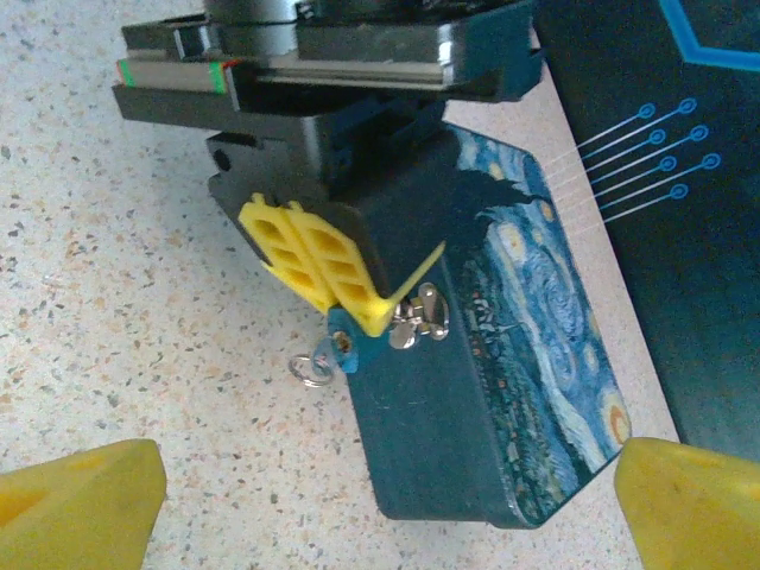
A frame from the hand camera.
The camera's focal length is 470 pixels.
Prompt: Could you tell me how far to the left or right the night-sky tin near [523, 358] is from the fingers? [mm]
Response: right by 58 millimeters

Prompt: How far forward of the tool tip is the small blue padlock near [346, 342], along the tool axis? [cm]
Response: approx. 6.9 centimeters

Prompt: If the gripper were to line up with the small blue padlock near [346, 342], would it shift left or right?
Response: left

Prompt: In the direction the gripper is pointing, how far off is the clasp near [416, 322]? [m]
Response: approx. 0.094 meters

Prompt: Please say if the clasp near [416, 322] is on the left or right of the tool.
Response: right

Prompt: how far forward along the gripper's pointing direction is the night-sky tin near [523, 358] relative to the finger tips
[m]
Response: approx. 0.096 meters

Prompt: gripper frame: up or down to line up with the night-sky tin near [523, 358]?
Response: down

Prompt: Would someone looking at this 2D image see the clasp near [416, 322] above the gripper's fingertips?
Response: yes

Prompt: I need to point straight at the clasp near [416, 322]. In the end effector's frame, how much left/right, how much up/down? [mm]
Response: right by 12 millimeters, then down by 22 millimeters

